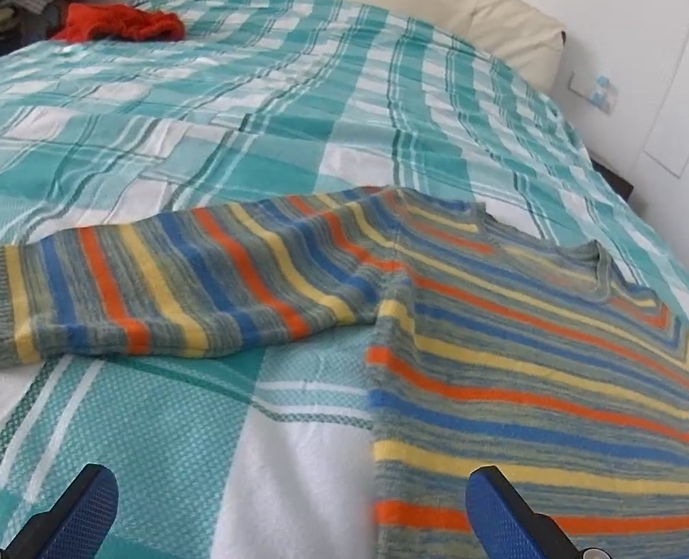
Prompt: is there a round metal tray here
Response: No

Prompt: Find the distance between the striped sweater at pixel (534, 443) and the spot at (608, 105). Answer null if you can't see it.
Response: 209.2 cm

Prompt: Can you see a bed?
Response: Yes

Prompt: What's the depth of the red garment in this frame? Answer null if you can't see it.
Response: 96.7 cm

